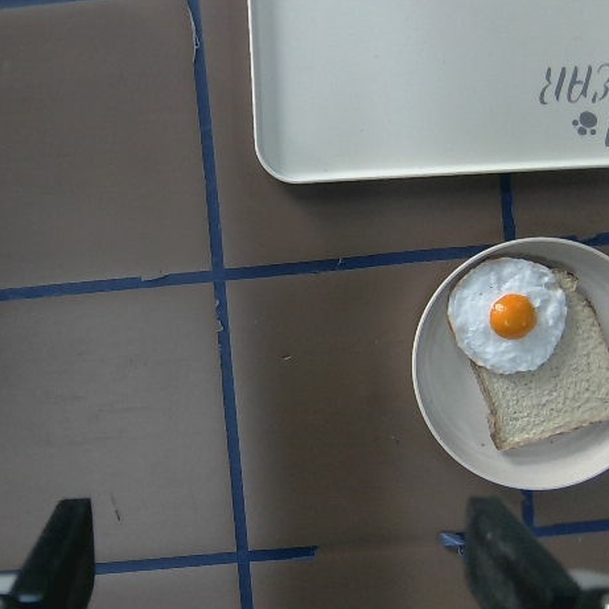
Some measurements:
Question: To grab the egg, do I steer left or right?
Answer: Going by the photo, right.

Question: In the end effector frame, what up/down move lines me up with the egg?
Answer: Move 1.0 cm up.

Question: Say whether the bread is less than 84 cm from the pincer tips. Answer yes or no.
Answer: Yes.

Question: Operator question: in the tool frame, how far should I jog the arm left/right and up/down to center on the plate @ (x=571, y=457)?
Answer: The gripper should go 26.2 cm right and 11.1 cm down.

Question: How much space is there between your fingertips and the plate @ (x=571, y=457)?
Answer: About 43.0 cm from the plate @ (x=571, y=457).

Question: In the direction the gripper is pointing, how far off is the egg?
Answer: Estimated 31.1 cm.

